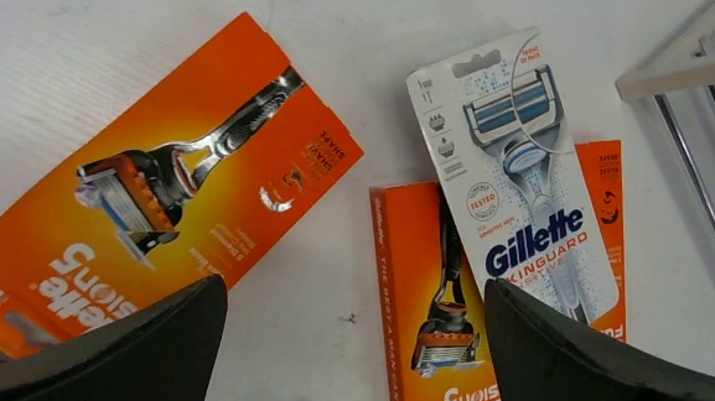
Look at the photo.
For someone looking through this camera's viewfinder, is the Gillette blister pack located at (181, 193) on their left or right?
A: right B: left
B
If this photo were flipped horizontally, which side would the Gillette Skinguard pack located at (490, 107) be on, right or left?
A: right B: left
B
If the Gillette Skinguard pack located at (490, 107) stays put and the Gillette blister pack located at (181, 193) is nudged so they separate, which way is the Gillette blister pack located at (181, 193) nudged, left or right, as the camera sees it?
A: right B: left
B
